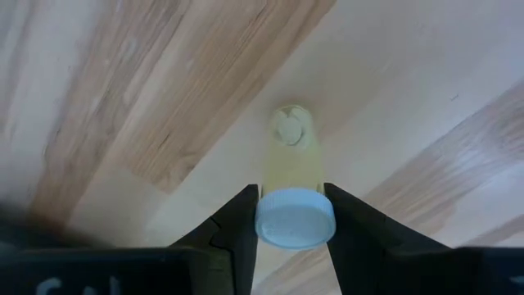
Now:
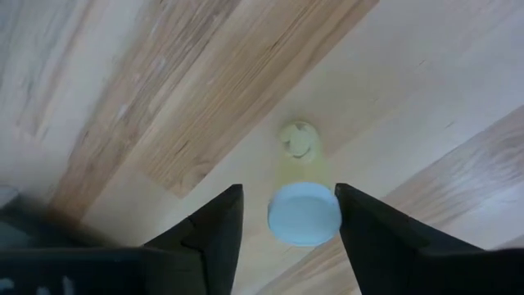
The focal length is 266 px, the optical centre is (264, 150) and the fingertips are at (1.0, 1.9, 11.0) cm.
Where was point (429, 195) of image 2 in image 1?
[435, 174]
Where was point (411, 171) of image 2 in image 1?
[414, 150]
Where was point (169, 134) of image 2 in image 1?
[150, 126]
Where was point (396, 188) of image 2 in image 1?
[398, 170]
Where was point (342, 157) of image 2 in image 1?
[338, 141]
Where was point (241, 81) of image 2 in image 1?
[224, 60]
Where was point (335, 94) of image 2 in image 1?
[327, 71]
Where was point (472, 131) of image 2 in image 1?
[481, 102]
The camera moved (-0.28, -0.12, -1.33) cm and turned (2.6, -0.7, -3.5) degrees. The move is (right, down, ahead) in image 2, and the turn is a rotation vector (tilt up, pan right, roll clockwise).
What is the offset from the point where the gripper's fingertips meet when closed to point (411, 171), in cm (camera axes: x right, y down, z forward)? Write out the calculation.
Same point in image 1: (414, 150)
Lens distortion: small
Without the rotation = (414, 150) rotated by (-2.6, 0.7, 3.5) degrees = (418, 171)
Disparity in x = 418 - 411 = 7 px, too small to triangulate
Depth by eye ≈ 16.2 cm
Right of the camera = (x - centre x) · depth / focal length = (411 - 264) · 16.2 / 266 = 9.0 cm
Down from the camera = (y - centre y) · depth / focal length = (171 - 150) · 16.2 / 266 = 1.3 cm
Offset = (right, down, depth) - fingertips = (9.0, 1.3, 16.2) - (1.0, 1.9, 11.0) = (8.0, -0.6, 5.2) cm
Between the fingers? no
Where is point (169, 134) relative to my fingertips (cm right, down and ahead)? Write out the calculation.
Same point in image 1: (150, 126)
Lens distortion: small
Without the rotation = (150, 126) rotated by (-2.6, 0.7, 3.5) degrees = (156, 131)
Disparity in x = 156 - 169 = -13 px
Pixels from centre = 156 - 264 = -108 px
Depth = (focal length · move right - pixels from centre · move ahead) / disparity = (266 · (-0.28) - (-108) · (-1.33)) / (-13) = (-74.48 - 143.64) / (-13) = -218.12 / (-13) = 16.8 cm
Right of the camera = (x - centre x) · depth / focal length = (169 - 264) · 16.8 / 266 = -6.0 cm
Down from the camera = (y - centre y) · depth / focal length = (134 - 150) · 16.8 / 266 = -1.0 cm
Offset = (right, down, depth) - fingertips = (-6.0, -1.0, 16.8) - (1.0, 1.9, 11.0) = (-7.0, -2.9, 5.8) cm
Between the fingers? no
